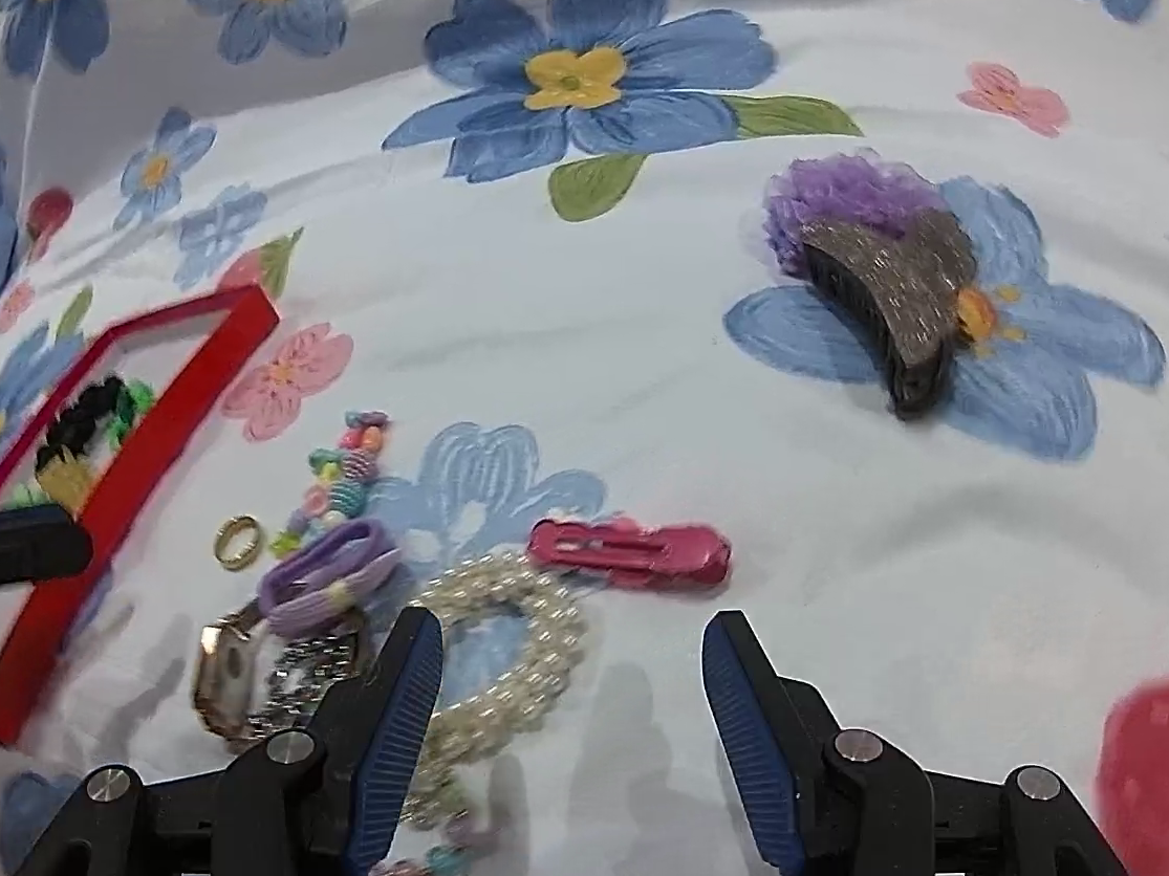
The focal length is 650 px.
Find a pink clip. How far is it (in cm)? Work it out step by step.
Location: (636, 557)
Edges: (627, 586), (630, 523)
Size in the image = √((630 - 627)² + (586 - 523)²) = 63 px
Actual size ≈ 1.8 cm
Distance = focal length × actual size / size in the image = 650 × 1.8 / 63 = 18.6 cm
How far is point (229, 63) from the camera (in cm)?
45.5
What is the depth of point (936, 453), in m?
0.17
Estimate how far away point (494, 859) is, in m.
0.13
